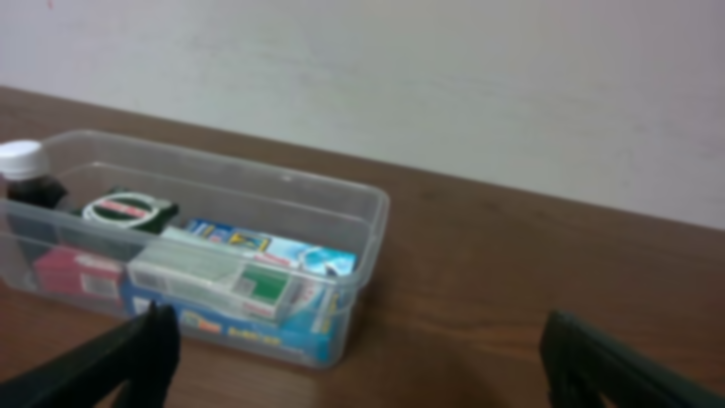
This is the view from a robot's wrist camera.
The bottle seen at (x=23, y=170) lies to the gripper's left.
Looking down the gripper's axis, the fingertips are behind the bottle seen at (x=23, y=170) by 19 centimetres.
